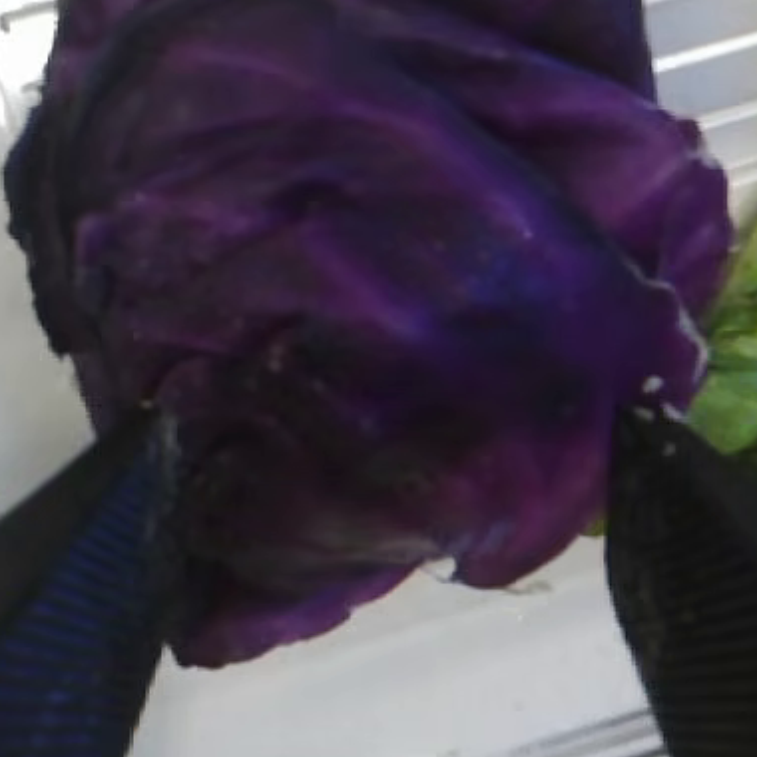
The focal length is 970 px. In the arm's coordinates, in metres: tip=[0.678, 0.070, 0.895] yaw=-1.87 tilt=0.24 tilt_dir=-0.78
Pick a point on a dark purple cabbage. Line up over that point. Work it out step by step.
Dark purple cabbage: at (367, 240)
Spot straight below the gripper: (388, 445)
Offset right in the image ≈ -0.002 m
Offset up in the image ≈ 0.028 m
Image right, in the arm's axes = (cos(yaw), sin(yaw)) = (cos(-1.87), sin(-1.87)) = (-0.295, -0.956)
Image up, in the arm's axes = (-sin(yaw), cos(yaw)) = (0.956, -0.295)
Move = offset right × image right + offset up × image up = -0.002 × (-0.295, -0.956) + 0.028 × (0.956, -0.295) = (0.027, -0.006) m
New position = tip + move = (0.678, 0.070) + (0.027, -0.006) = (0.705, 0.064) m
Length of the move = √(0.027² + (-0.006)²) = 0.028 m
Lined up already (within 0.02 m)? 0.028 ≥ 0.02, so no
